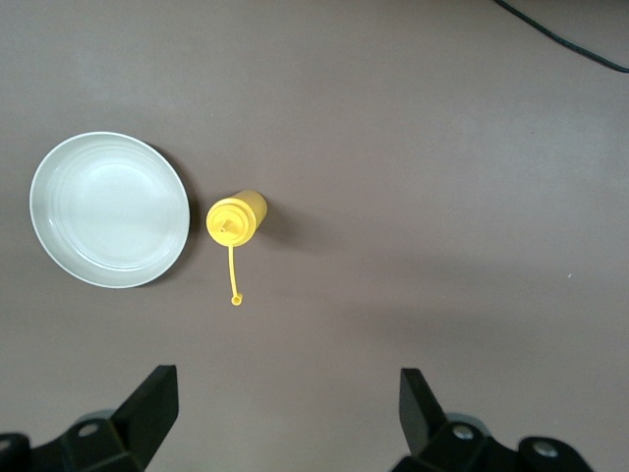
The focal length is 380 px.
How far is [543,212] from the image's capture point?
20.18 inches

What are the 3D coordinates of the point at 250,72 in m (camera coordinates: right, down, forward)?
(-0.083, -0.205, 0.469)

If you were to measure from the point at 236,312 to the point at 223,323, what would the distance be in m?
0.025

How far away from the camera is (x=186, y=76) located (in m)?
0.468

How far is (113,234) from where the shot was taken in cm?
50.0

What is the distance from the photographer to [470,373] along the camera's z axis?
1.831ft

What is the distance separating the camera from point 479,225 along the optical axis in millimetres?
514

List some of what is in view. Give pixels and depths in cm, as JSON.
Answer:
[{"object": "yellow squeeze bottle", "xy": [236, 218], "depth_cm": 35.7}]

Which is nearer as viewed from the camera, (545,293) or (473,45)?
(473,45)

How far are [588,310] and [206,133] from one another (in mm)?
584

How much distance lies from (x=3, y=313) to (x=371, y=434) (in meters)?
0.557

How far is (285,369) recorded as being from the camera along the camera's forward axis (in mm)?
551

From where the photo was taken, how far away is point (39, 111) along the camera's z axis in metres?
0.473

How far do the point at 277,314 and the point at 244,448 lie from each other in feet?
0.743

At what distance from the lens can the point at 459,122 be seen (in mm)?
486

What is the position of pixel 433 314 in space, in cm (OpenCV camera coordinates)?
(16.6, 10.8, 53.8)

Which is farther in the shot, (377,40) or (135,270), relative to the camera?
(135,270)
